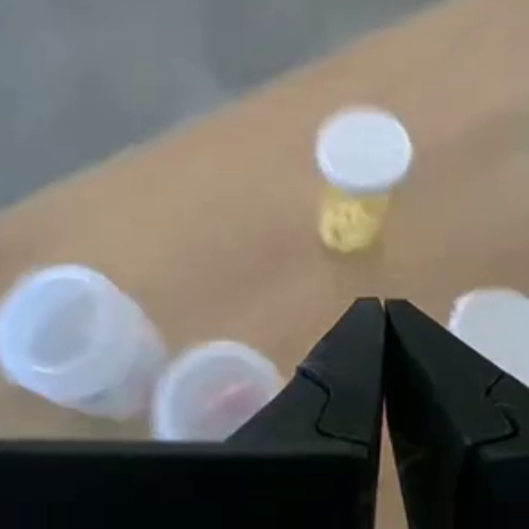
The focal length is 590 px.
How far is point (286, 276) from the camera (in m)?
0.212
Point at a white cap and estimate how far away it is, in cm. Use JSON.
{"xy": [497, 322], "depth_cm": 14.7}
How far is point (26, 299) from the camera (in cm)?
14.2
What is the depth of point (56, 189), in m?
0.220
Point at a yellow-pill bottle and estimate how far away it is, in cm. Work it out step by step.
Position in the image: (364, 152)
Edges: (324, 179), (402, 179)
Size in pixels = 402 - 324 = 78 px
Actual size ~ 2.2 cm
Depth = focal length * actual size / size in pixels = 590 * 2.2 / 78 = 16.6 cm
